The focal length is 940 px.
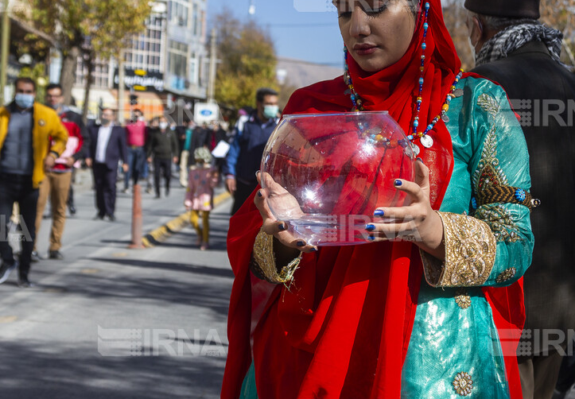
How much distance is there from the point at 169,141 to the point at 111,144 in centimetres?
792

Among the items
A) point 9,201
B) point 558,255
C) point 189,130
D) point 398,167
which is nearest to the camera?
point 398,167

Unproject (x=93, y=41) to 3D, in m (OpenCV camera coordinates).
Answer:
(-5.78, -4.72, 28.56)

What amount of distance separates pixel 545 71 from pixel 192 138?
28.5m

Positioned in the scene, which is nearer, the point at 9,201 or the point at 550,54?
the point at 550,54

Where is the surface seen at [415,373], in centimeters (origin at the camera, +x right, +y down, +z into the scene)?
(27, 36, 196)

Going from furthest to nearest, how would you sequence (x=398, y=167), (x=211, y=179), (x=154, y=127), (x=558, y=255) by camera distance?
(x=154, y=127)
(x=211, y=179)
(x=558, y=255)
(x=398, y=167)

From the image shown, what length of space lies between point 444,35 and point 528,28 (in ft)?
4.50

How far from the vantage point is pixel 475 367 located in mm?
2000

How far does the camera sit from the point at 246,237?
214 centimetres

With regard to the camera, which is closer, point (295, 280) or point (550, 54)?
point (295, 280)

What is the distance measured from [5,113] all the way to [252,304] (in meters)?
8.40

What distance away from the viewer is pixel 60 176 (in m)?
12.5

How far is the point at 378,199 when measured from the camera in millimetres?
1819

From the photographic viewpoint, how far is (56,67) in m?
36.2

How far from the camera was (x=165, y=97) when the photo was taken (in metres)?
77.9

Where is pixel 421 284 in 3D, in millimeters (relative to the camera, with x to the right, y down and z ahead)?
(285, 180, 1991)

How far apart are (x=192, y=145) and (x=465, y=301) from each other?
31321 mm

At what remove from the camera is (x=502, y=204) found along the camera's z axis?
2.01 meters

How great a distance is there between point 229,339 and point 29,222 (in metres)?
8.07

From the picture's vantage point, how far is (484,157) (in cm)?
204

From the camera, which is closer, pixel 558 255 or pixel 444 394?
pixel 444 394

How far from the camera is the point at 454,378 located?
198 centimetres
